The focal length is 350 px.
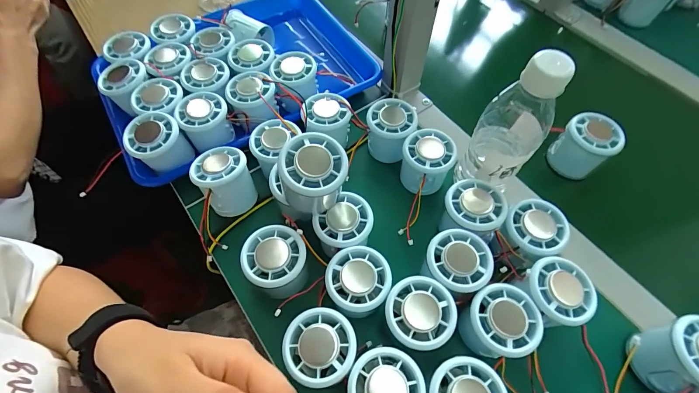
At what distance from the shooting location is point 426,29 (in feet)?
1.322

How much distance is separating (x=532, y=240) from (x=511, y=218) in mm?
27

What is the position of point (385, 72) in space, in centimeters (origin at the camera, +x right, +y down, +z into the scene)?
(4.7, -16.4, 45.8)

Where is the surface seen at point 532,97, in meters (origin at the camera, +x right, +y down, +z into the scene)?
(0.143, -0.078, 0.270)

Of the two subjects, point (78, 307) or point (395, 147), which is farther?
point (395, 147)

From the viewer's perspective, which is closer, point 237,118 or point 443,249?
point 443,249

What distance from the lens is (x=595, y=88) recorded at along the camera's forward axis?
0.697 m

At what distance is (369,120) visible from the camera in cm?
38.7

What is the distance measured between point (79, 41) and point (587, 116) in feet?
3.654

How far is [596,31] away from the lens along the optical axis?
57.1 centimetres

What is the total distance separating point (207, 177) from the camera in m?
0.338

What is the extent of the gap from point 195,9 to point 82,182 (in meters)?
0.389

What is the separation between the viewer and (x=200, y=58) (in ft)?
1.372

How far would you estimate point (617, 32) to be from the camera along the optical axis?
573mm

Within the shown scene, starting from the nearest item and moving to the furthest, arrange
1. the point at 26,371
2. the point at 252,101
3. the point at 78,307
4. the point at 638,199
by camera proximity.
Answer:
the point at 26,371 < the point at 78,307 < the point at 252,101 < the point at 638,199

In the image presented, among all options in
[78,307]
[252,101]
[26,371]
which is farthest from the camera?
[252,101]

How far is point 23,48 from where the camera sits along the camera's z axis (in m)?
0.470

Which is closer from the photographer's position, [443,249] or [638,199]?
[443,249]

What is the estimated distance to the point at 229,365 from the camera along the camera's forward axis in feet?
0.675

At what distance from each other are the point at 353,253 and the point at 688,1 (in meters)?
0.726

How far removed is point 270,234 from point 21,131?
35.8 centimetres

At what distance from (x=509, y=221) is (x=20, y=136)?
56.2cm

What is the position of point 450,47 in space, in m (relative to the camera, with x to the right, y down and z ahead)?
(0.315, -0.465, 1.078)
